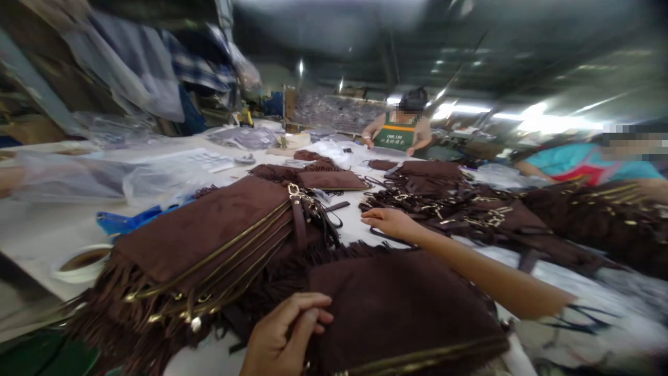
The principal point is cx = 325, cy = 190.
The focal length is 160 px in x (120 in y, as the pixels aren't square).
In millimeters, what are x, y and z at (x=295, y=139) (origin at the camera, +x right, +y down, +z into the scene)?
(-221, -502, 1221)

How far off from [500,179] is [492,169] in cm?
17.7

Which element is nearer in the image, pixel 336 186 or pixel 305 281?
pixel 305 281

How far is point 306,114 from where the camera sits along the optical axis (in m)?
2.283

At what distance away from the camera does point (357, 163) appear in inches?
43.22

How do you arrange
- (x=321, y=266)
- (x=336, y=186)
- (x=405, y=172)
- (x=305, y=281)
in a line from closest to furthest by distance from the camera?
(x=305, y=281) < (x=321, y=266) < (x=336, y=186) < (x=405, y=172)

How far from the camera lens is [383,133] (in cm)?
148.0

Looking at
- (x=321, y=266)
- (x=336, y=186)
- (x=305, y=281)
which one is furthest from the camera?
(x=336, y=186)

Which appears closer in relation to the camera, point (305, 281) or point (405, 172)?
point (305, 281)

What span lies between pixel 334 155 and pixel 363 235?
2.182 feet

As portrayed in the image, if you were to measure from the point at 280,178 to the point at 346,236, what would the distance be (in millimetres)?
434

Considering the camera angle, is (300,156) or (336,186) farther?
(300,156)

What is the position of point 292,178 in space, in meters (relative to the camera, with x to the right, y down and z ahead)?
(-0.142, -0.068, 0.711)

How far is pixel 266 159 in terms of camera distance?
3.095 feet

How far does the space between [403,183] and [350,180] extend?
12.15 inches

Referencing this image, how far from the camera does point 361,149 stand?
3.845ft

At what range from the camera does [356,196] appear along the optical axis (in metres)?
0.698

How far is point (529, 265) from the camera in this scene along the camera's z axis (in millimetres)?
388

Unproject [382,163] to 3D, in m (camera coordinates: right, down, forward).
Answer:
(0.404, -0.251, 1.143)

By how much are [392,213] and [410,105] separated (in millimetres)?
1388

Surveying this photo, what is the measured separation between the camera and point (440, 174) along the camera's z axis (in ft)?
2.952

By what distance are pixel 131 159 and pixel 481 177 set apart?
2191 mm

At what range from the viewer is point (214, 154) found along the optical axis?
935mm
